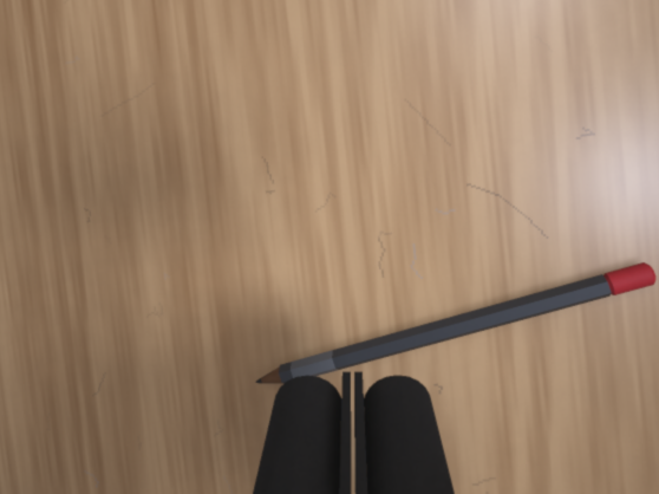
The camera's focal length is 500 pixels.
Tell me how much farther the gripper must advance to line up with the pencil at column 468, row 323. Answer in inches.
approx. 2.4 inches
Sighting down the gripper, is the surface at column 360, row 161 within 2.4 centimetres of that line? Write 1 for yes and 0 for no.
0
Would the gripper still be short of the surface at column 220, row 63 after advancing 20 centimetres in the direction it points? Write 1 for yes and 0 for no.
0
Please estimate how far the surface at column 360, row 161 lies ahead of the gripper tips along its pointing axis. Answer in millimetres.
approx. 84 millimetres
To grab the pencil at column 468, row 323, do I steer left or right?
right
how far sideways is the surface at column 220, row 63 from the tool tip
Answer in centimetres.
4.6 centimetres to the left
